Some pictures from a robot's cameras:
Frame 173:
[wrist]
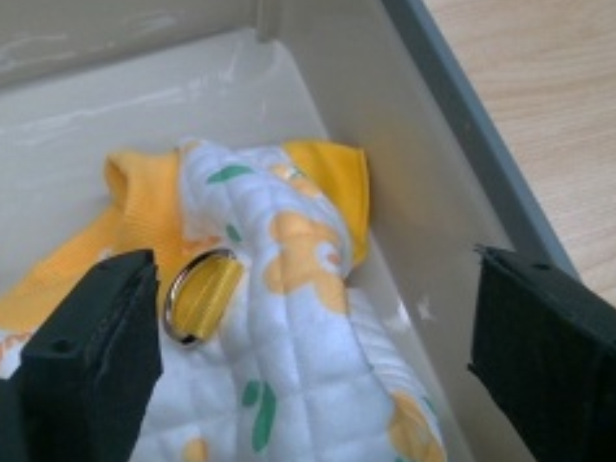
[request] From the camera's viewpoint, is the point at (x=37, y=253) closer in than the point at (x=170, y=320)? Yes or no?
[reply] no
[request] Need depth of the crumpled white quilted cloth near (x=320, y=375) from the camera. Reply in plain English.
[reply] About 111 mm from the camera.
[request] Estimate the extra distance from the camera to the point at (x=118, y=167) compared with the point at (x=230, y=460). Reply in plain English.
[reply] It's 69 mm farther away.
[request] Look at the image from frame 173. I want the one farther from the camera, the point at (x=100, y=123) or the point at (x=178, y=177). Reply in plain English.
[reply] the point at (x=100, y=123)
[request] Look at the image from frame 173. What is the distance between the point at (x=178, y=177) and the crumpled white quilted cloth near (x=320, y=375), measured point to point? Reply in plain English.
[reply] I'd say 91 mm.
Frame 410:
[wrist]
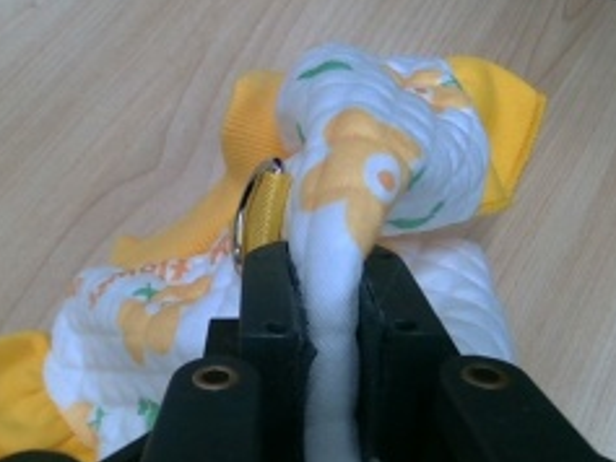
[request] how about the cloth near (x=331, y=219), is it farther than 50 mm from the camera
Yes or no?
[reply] yes
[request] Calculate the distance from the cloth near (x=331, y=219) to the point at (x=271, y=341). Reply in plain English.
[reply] Straight line: 30 mm.
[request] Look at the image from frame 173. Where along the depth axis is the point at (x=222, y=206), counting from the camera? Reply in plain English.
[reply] Estimated at 150 mm.
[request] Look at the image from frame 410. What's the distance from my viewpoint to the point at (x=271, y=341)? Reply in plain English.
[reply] Roughly 77 mm.
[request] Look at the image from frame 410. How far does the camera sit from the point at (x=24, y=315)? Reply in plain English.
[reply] 206 mm or so.
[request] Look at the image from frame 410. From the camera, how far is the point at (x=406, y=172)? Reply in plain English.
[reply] Roughly 119 mm.
